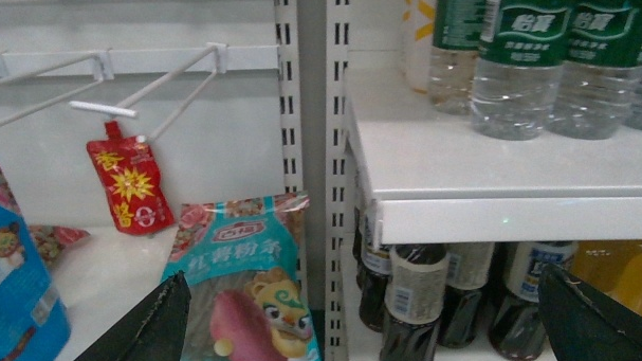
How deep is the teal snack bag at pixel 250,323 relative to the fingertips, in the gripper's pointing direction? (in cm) 23.8 centimetres
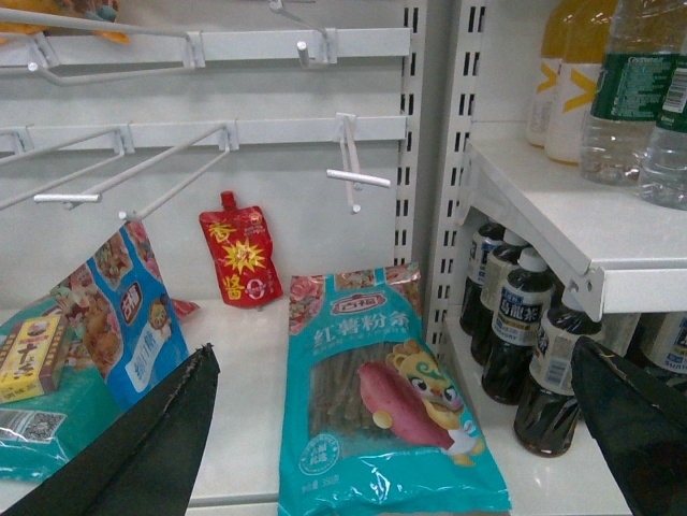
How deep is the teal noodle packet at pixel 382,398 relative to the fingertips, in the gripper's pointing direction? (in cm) 23.7 centimetres
